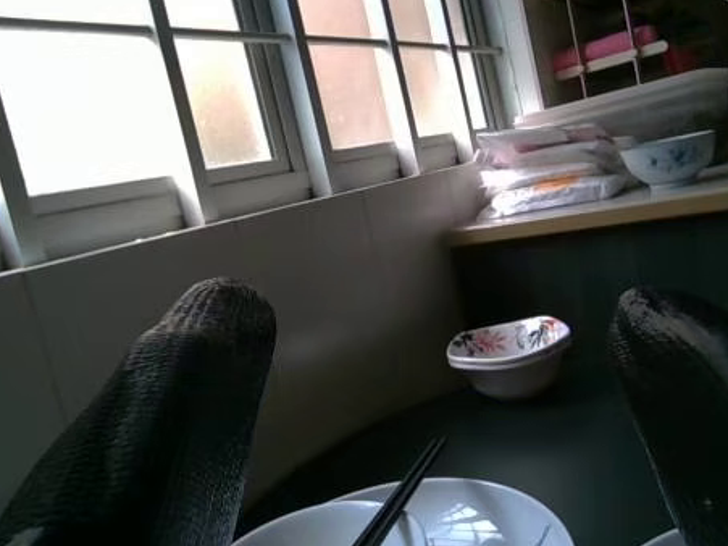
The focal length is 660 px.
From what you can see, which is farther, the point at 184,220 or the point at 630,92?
the point at 630,92

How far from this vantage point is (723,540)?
71 mm

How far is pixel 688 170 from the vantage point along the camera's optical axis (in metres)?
0.775

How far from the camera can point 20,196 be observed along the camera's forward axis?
1.732 ft

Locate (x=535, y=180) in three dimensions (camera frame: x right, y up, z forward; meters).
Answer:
(0.233, 0.127, 0.888)

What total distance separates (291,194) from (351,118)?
6.84 inches

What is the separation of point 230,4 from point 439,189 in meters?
0.352

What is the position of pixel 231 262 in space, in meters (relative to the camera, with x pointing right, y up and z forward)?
(-0.121, 0.010, 0.614)

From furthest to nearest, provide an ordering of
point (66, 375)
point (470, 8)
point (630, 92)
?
point (470, 8), point (630, 92), point (66, 375)

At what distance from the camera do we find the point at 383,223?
2.632 feet

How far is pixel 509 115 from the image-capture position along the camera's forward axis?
4.034ft

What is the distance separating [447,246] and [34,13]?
1.771 feet

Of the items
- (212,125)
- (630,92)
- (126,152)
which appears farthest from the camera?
(630,92)

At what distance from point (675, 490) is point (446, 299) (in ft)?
2.642

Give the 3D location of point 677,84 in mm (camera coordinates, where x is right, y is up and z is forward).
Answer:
(441, 265, 894)

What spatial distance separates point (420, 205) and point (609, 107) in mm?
339

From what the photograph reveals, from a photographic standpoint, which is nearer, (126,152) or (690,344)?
(690,344)

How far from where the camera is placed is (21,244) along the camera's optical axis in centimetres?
52.4

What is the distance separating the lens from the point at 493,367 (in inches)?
25.79

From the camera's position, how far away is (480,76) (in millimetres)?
1159

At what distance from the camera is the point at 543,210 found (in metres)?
0.850

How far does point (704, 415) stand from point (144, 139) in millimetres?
655
